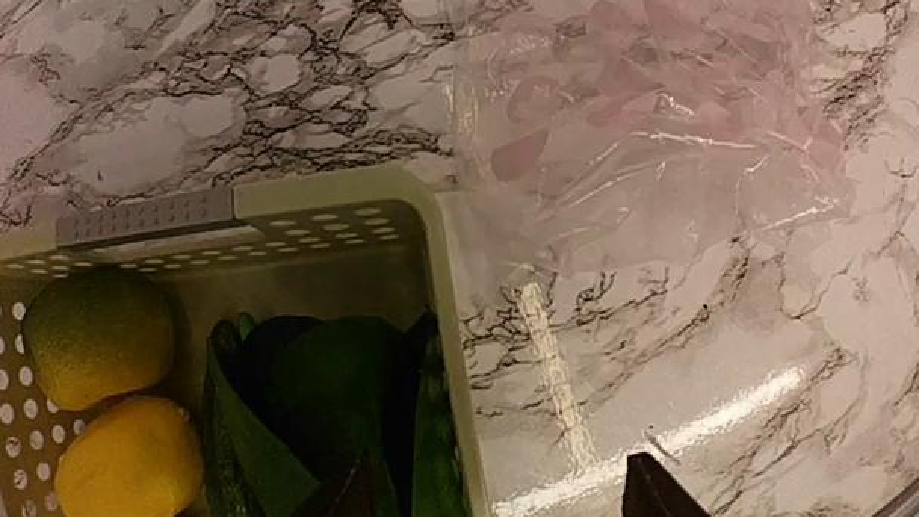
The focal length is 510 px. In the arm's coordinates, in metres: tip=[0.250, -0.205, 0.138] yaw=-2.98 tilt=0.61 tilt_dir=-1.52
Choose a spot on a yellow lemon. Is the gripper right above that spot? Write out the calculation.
Yellow lemon: at (129, 473)
Where the gripper would land: (477, 385)
Gap right in the image ≈ -0.146 m
Gap up in the image ≈ -0.038 m
Image right, in the arm's axes = (cos(yaw), sin(yaw)) = (cos(-2.98), sin(-2.98)) = (-0.987, -0.161)
Image up, in the arm's axes = (-sin(yaw), cos(yaw)) = (0.161, -0.987)
Move = gap right * image right + gap up * image up = -0.146 * (-0.987, -0.161) + (-0.038) * (0.161, -0.987) = (0.138, 0.061) m
Goal = tip + move = (0.250, -0.205) + (0.138, 0.061) = (0.388, -0.144) m
Distance to move = sqrt(0.138^2 + 0.061^2) = 0.151 m
Lined up (within 0.02 m)? 0.151 >= 0.02, so no
